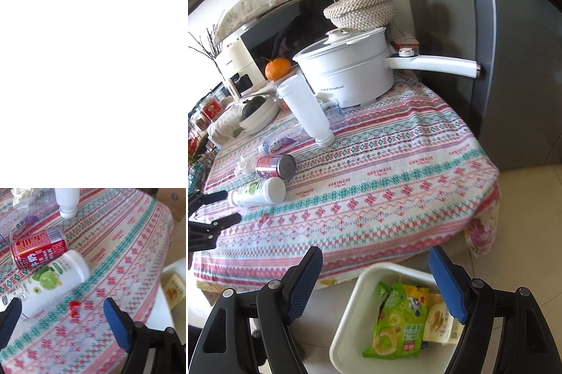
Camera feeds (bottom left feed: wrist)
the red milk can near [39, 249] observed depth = 150 mm.
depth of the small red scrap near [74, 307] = 170 mm.
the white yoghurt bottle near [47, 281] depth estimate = 133 mm.
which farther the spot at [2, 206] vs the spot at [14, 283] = The spot at [2, 206].
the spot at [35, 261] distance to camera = 158 mm.
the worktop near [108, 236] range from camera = 226 mm.
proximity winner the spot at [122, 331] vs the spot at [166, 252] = The spot at [122, 331].
